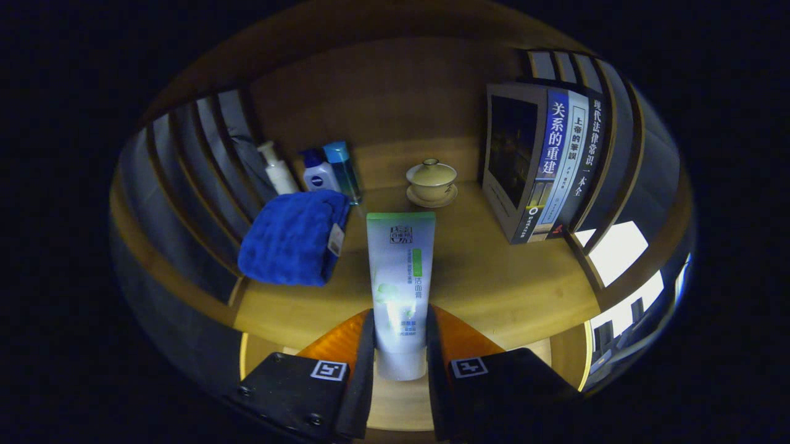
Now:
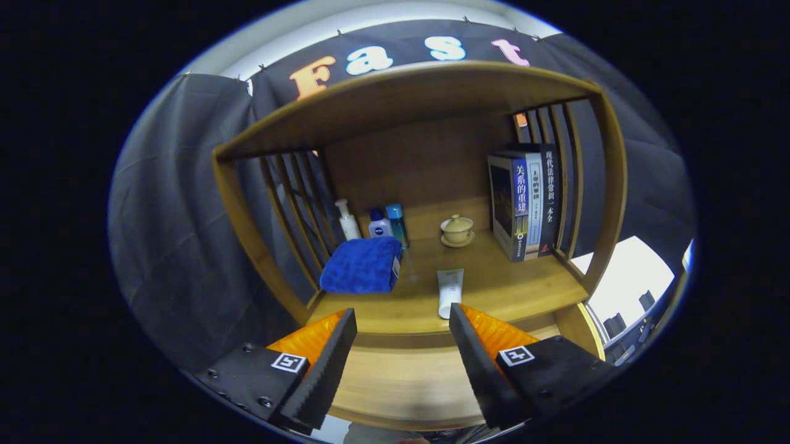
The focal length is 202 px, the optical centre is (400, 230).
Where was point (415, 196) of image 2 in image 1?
[372, 131]
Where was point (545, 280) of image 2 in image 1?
[555, 283]
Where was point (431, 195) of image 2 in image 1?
[396, 129]
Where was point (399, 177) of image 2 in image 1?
[348, 103]
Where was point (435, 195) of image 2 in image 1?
[402, 130]
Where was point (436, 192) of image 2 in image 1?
[404, 125]
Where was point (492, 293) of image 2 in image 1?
[477, 294]
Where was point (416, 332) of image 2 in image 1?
hidden
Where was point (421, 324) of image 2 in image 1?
hidden
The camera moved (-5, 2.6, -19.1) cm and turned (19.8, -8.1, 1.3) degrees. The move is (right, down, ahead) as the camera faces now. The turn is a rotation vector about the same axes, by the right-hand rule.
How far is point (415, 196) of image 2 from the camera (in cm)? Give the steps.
Match in image 1: (372, 131)
Lens distortion: too large to triangulate
Depth by eye ≈ 61.3 cm
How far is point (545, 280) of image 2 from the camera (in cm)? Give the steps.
Match in image 1: (555, 283)
Lens distortion: too large to triangulate
Depth by eye ≈ 36.0 cm
